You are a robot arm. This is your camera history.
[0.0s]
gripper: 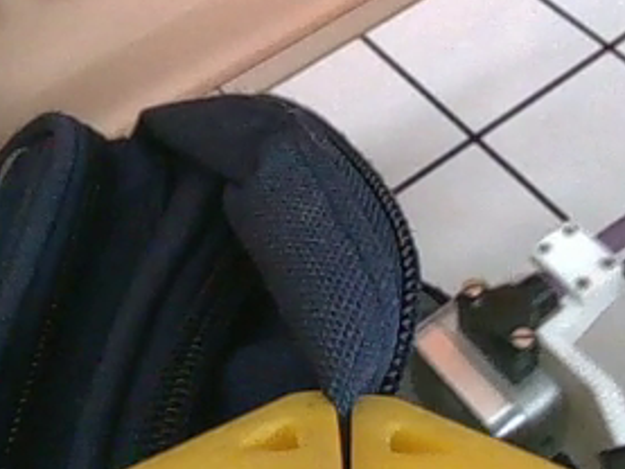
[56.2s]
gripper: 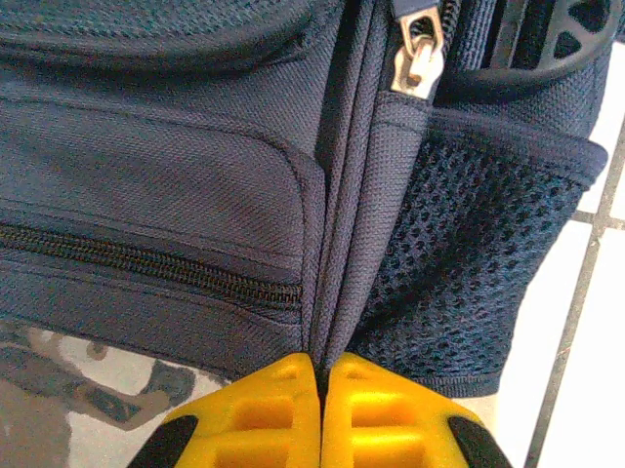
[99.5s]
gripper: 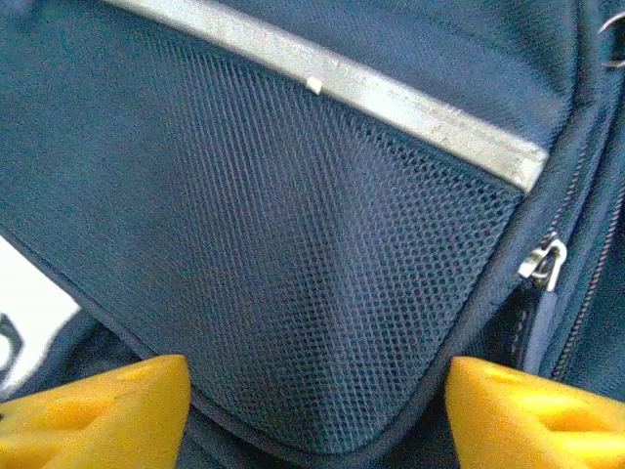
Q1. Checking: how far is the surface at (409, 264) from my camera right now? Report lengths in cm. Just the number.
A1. 10.6

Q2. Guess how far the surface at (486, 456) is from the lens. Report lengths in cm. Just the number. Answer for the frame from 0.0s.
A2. 7.9

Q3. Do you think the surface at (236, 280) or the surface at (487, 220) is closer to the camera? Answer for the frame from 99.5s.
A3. surface at (487, 220)

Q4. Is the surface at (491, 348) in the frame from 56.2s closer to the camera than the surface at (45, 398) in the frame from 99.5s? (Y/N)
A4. N

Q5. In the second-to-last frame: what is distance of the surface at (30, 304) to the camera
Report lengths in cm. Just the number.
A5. 11.5

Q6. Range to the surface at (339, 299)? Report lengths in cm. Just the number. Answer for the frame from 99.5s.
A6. 11.1

